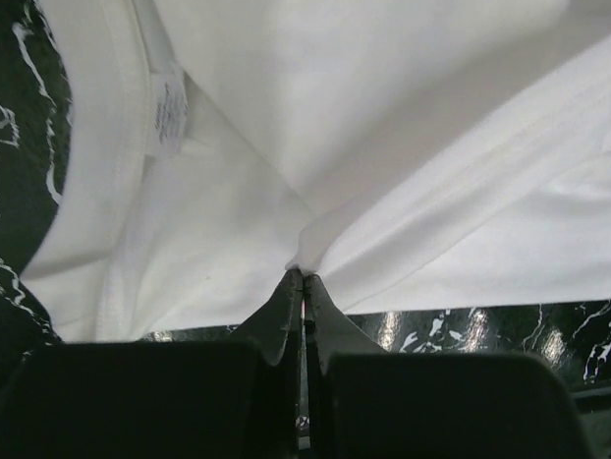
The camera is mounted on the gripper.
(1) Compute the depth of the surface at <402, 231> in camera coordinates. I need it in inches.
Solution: The surface at <402, 231> sits about 6.2 in away.
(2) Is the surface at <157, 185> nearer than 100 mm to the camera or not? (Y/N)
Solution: N.
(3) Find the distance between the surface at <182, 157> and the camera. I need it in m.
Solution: Close to 0.150 m.
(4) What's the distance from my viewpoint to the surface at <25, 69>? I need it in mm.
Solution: It's about 131 mm away.
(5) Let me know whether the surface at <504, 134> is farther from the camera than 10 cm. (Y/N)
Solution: Y.
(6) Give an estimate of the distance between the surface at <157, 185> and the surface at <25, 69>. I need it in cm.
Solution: Somewhere around 5.6 cm.
